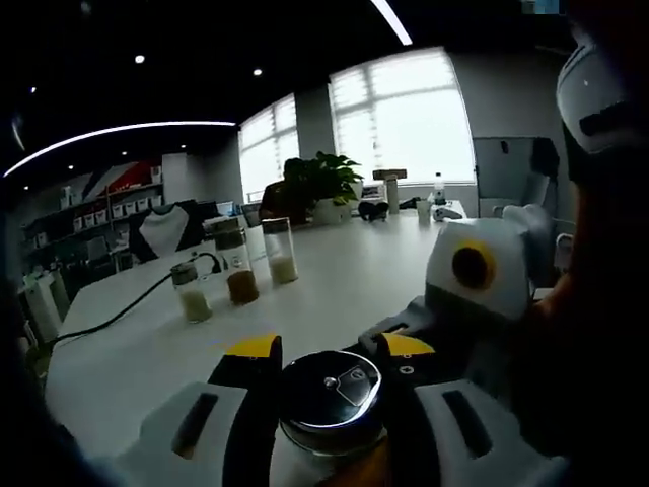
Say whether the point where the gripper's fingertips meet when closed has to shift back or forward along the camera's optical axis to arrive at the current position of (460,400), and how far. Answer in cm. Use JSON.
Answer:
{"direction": "back", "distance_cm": 8.1}

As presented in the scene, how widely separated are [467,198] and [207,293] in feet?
8.074

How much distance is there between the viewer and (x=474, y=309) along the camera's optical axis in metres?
0.103

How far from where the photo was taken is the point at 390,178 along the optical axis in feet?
3.812

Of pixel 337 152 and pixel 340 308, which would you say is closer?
pixel 340 308

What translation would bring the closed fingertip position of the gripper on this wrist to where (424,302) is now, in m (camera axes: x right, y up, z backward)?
(0.072, 0.005, -0.021)

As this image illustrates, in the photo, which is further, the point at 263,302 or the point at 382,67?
the point at 382,67

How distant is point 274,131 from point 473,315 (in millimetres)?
3923

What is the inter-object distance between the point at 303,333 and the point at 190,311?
0.605 ft

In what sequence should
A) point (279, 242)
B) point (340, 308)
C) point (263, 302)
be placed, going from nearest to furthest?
point (340, 308) < point (263, 302) < point (279, 242)

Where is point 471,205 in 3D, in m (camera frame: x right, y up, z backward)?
(1.548, 0.412, -1.989)

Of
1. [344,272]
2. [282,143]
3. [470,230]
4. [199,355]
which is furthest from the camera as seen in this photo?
[282,143]

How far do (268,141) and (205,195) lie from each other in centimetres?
243.9

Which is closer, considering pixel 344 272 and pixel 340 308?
pixel 340 308

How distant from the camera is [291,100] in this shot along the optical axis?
115.53 inches

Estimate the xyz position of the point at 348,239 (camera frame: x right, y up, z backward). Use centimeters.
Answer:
(5.4, 0.9, -69.0)

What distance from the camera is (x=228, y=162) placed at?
4196mm

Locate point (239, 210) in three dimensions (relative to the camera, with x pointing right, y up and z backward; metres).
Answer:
(-1.626, 0.568, -3.518)

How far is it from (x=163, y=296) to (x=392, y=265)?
0.518m

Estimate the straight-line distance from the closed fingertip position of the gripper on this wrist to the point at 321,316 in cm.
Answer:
16.5

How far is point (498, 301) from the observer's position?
87 mm

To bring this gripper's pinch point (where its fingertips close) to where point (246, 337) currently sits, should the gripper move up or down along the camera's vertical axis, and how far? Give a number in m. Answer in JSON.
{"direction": "down", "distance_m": 0.071}

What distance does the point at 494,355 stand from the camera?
8.3 cm

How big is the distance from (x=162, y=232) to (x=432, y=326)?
1.251 m

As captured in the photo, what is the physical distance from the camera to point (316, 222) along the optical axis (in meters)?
1.066

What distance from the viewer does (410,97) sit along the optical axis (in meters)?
1.992

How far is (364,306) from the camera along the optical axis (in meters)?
0.290
